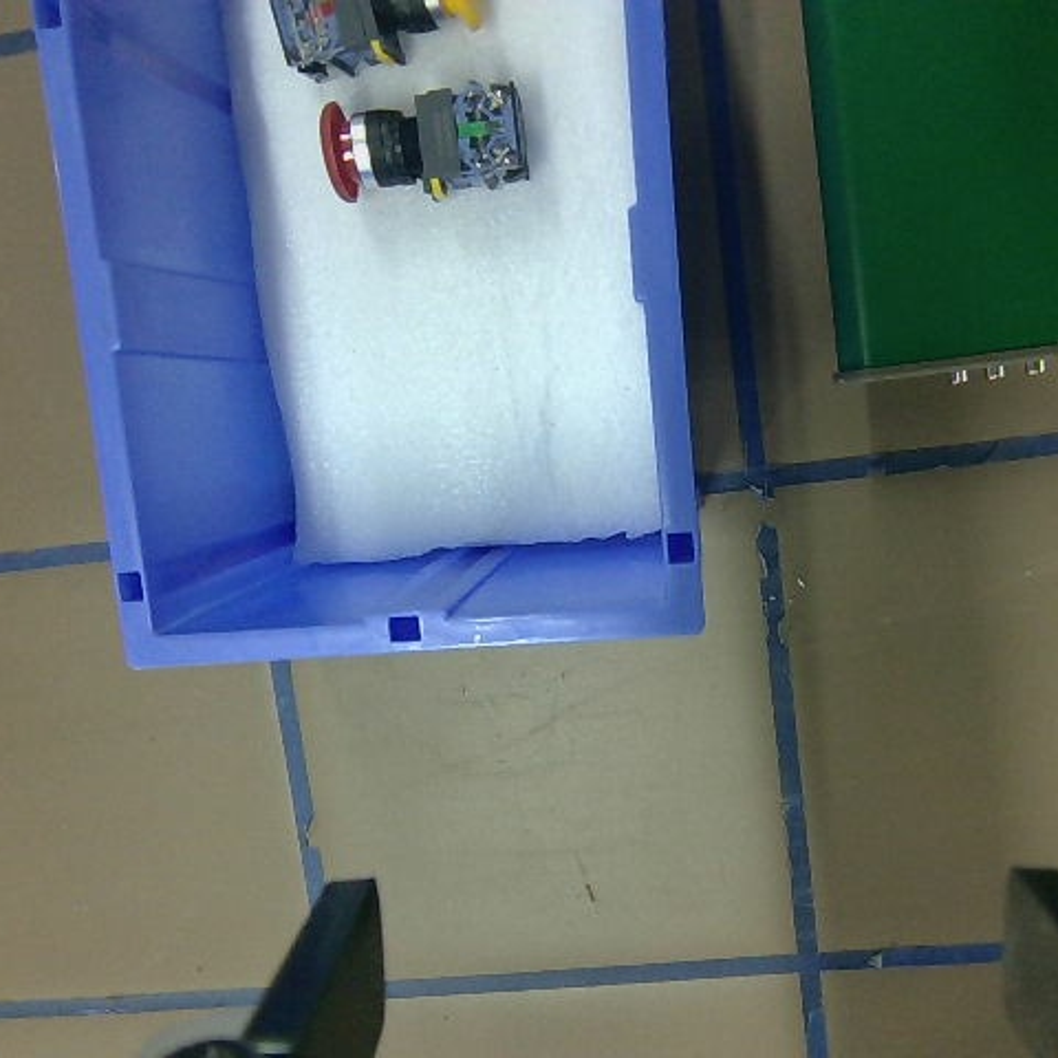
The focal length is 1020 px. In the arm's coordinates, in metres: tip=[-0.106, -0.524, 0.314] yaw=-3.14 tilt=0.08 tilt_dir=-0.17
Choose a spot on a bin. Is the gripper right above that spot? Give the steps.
Bin: at (137, 331)
Where the gripper would land: (693, 587)
Gap right in the image ~ -0.192 m
Gap up in the image ~ 0.111 m
Image right, in the arm's axes = (cos(yaw), sin(yaw)) = (cos(-3.14), sin(-3.14)) = (-1.000, -0.002)
Image up, in the arm's axes = (-sin(yaw), cos(yaw)) = (0.002, -1.000)
Move = gap right * image right + gap up * image up = -0.192 * (-1.000, -0.002) + 0.111 * (0.002, -1.000) = (0.192, -0.111) m
Goal = tip + move = (-0.106, -0.524) + (0.192, -0.111) = (0.086, -0.635) m
Distance to move = sqrt(0.192**2 + (-0.111)**2) = 0.222 m
Lined up (within 0.02 m)? 0.222 >= 0.02, so no
